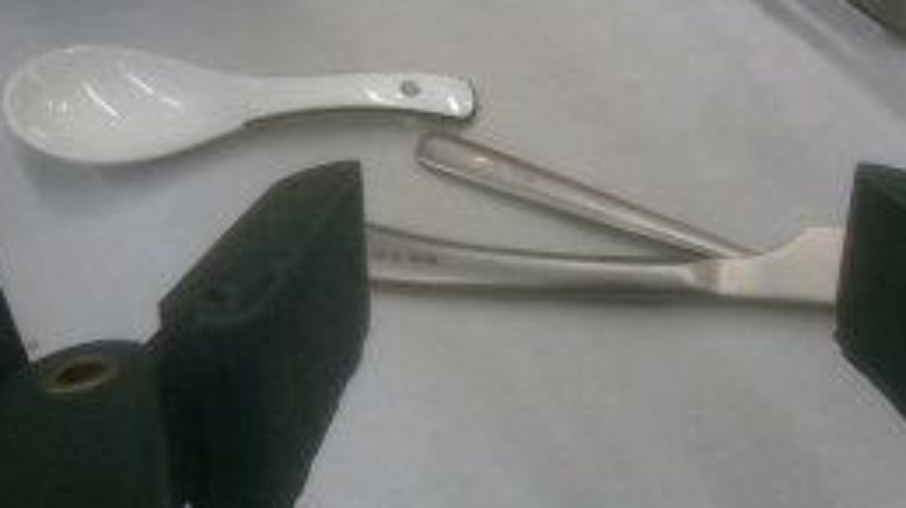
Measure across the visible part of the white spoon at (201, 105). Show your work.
Actual span ~ 13.4 cm
Endpoints: (5, 105), (473, 105)
Span in the image = 473 - 5 = 468 px
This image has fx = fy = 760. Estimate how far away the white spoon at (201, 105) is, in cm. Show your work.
Depth = focal length * actual span / span in the image = 760 * 13.4 / 468 = 21.8 cm
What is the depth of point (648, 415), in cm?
19.1
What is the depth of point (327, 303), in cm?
8.4
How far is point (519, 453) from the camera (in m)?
0.186
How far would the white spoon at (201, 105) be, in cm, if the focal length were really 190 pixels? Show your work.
Depth = focal length * actual span / span in the image = 190 * 13.4 / 468 = 5.4 cm
